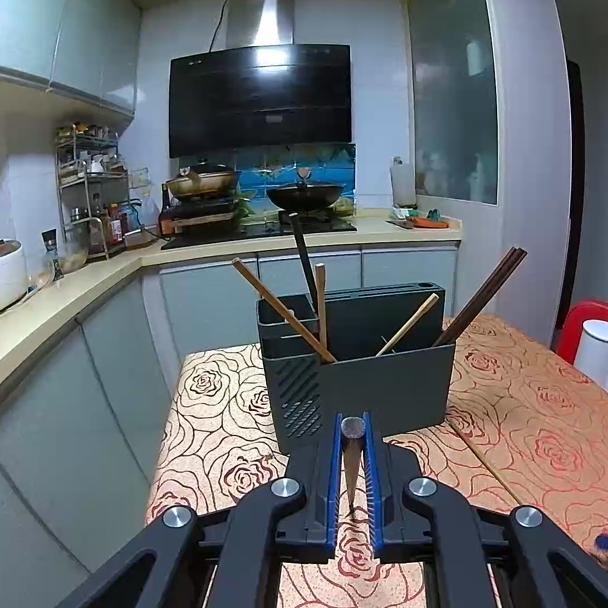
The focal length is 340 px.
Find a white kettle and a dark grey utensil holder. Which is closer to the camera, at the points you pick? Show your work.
White kettle: pixel (603, 341), depth ≈ 67.0 cm
Dark grey utensil holder: pixel (402, 386), depth ≈ 37.1 cm
Comparison: 37.1 < 67.0
Closer to the camera: dark grey utensil holder
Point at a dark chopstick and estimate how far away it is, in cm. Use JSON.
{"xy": [513, 258], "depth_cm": 33.3}
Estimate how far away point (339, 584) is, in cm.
22.9
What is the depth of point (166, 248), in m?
1.11
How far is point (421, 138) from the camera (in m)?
1.44
